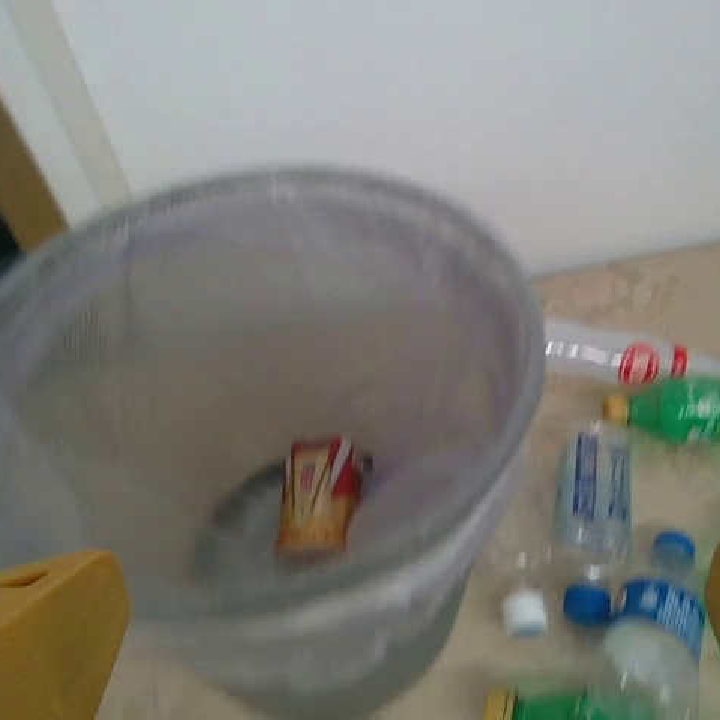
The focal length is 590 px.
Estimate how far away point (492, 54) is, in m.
0.518
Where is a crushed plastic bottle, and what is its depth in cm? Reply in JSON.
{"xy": [645, 674], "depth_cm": 36.0}
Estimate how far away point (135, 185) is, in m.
0.529
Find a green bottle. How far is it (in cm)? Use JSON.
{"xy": [683, 408], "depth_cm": 50.3}
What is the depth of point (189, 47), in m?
0.459
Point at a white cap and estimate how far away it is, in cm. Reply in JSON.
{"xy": [522, 608], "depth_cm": 40.4}
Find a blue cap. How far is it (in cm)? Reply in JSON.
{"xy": [585, 606], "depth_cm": 40.8}
